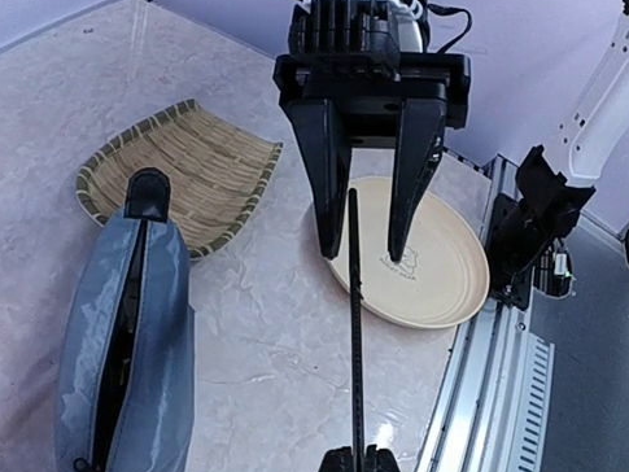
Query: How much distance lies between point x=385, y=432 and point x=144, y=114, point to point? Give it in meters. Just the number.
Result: 0.442
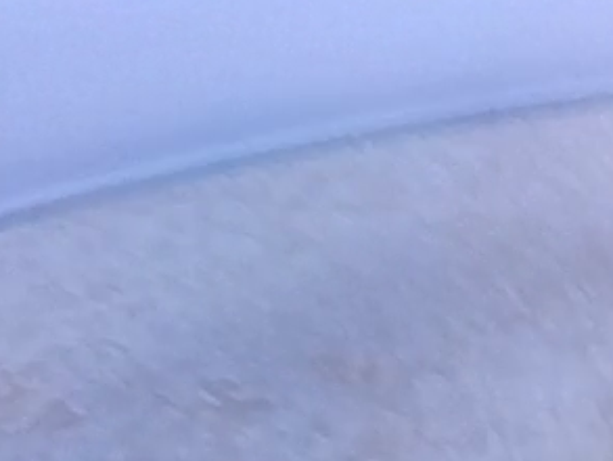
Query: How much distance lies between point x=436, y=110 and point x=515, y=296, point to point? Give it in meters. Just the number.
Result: 0.225
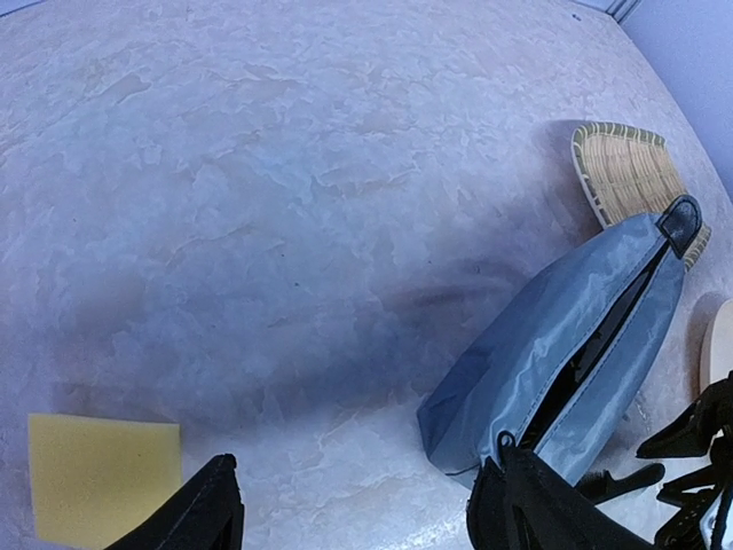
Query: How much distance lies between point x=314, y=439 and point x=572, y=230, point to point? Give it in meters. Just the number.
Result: 0.265
